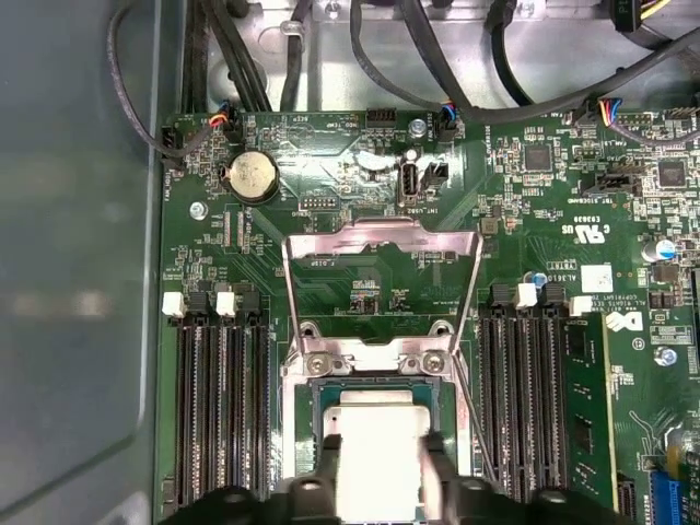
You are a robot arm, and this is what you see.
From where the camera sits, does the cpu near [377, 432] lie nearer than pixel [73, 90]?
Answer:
no
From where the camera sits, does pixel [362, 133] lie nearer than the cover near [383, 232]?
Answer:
no
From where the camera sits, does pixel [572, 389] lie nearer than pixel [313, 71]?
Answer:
yes
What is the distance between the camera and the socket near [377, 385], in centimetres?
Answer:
17.3 cm
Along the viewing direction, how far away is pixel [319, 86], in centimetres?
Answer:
20.6 cm
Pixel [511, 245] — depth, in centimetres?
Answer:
18.3 cm
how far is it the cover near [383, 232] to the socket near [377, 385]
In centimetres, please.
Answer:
7.2 cm
